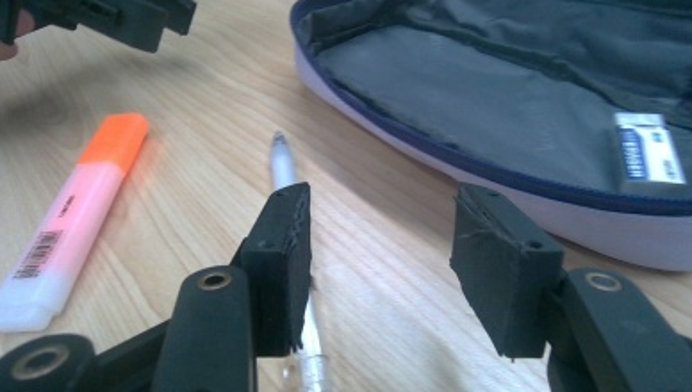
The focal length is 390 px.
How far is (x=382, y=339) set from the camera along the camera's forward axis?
137mm

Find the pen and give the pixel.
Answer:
(288, 170)

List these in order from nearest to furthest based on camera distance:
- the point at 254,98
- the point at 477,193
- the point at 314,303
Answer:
the point at 477,193 → the point at 314,303 → the point at 254,98

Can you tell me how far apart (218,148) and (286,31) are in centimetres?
13.1

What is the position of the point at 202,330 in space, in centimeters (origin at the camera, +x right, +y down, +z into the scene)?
(-2.1, 2.0, 5.8)

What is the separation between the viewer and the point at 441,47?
9.37 inches

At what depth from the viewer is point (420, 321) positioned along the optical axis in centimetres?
13.9

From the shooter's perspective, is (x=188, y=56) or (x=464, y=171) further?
(x=188, y=56)

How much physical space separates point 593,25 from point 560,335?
7.81 inches

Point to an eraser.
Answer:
[648,150]

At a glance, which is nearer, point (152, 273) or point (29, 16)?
point (152, 273)

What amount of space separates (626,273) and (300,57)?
0.170m

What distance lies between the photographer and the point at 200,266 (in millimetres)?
167

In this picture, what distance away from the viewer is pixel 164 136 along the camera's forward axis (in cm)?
23.0

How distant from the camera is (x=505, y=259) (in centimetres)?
7.2

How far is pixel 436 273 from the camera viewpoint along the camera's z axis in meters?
0.150

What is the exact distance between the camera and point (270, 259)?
0.235 feet

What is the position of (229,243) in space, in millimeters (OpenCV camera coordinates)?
(-52, 21, 173)

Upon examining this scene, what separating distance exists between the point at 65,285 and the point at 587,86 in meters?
0.260
